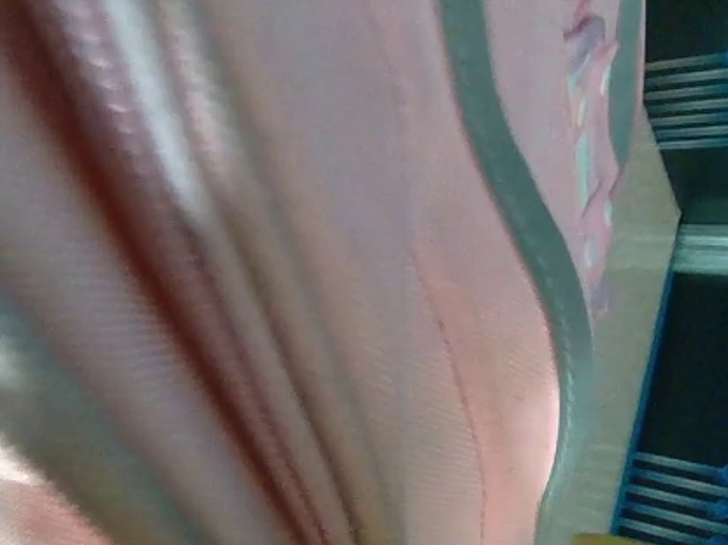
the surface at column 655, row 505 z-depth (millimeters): 691
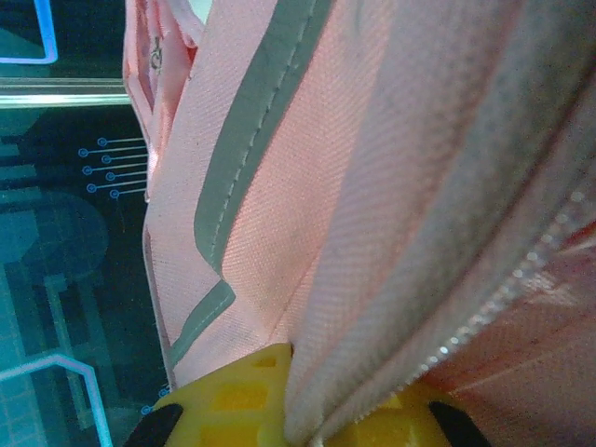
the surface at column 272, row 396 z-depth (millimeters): 67
